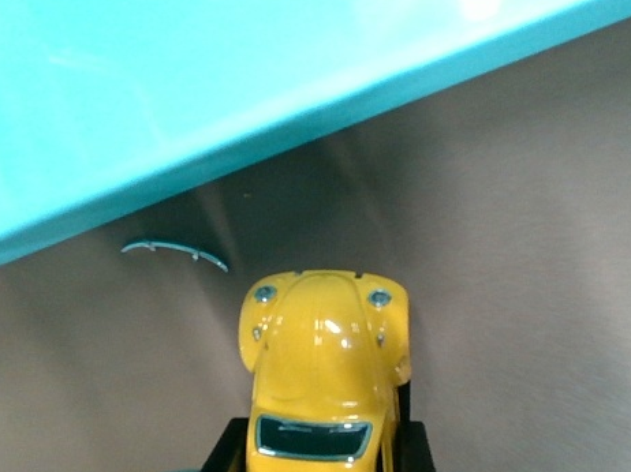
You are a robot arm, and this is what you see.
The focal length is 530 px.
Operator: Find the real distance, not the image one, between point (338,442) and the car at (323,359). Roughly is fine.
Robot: 2 cm
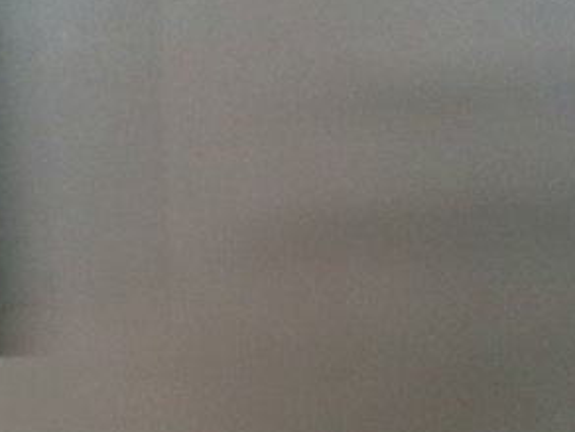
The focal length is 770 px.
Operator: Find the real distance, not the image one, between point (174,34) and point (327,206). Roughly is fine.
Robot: 18 cm
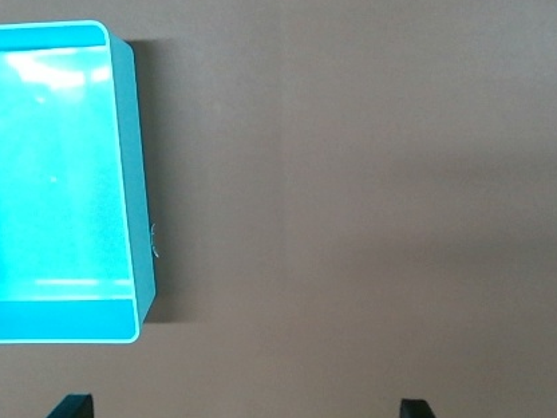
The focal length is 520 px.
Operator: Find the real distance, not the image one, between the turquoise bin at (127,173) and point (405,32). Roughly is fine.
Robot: 33 cm
